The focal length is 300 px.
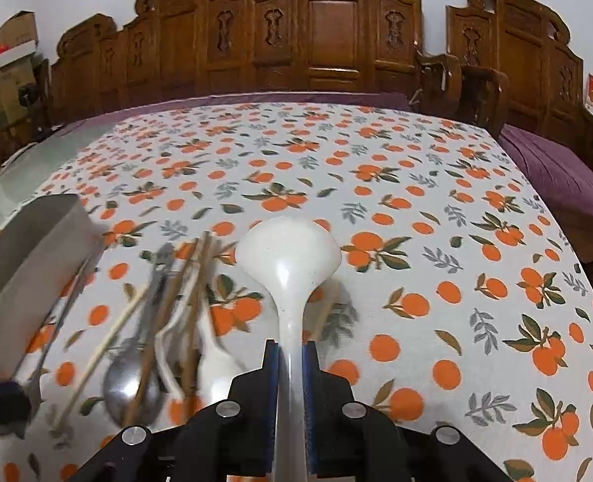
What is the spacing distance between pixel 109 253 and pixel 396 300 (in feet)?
0.868

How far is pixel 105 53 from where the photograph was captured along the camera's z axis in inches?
46.55

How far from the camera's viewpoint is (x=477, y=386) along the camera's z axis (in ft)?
0.497

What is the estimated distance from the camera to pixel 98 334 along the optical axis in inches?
7.45

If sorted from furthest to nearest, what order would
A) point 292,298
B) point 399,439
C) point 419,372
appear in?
point 419,372
point 292,298
point 399,439

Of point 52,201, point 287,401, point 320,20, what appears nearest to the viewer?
point 287,401

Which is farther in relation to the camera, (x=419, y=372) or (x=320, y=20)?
(x=320, y=20)

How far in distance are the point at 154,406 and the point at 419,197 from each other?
1.021ft

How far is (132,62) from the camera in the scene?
1.194m

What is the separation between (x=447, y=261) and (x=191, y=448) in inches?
9.43

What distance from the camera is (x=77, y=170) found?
0.445 m

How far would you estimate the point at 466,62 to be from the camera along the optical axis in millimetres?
931

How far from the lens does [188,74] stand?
1.188 m

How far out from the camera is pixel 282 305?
0.135 m

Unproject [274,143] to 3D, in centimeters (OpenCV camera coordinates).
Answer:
(-3.1, -14.3, 42.6)

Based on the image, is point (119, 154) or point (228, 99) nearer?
point (119, 154)

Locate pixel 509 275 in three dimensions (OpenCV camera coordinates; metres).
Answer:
(0.191, 0.025, 0.221)

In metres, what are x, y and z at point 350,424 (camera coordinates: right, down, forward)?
(0.015, 0.049, 0.069)

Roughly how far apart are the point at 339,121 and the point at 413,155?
0.159 meters

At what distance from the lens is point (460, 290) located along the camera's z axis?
211 mm

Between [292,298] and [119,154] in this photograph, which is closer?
[292,298]

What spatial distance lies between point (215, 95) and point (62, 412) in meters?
1.313

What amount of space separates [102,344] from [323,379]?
0.181 meters
